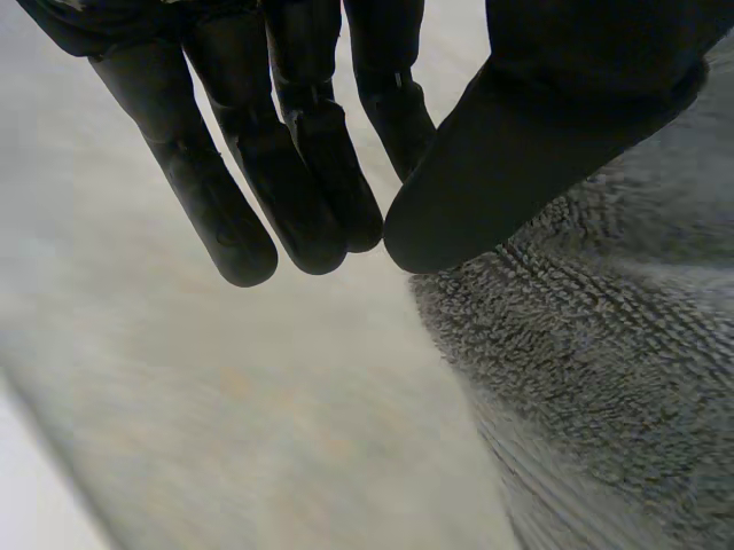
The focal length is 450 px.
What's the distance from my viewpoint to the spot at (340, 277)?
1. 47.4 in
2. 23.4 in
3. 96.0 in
2.
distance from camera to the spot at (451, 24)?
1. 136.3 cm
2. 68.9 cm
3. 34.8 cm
2.
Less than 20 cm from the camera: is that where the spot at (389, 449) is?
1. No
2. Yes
1.
